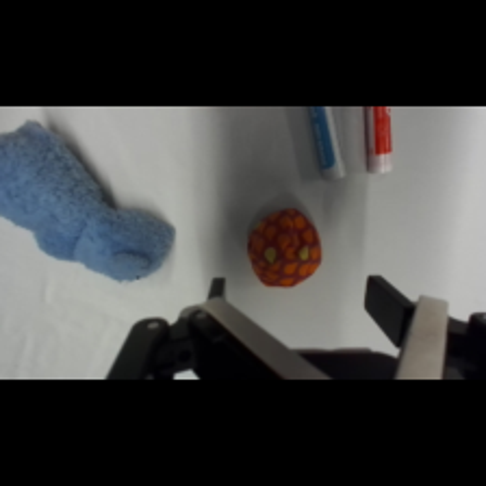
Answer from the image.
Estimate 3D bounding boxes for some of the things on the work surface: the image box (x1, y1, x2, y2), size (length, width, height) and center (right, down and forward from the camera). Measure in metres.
orange patterned ball: [250, 208, 321, 286], [0.061, 0.057, 0.049], [0.035, 0.002, 0.234] m

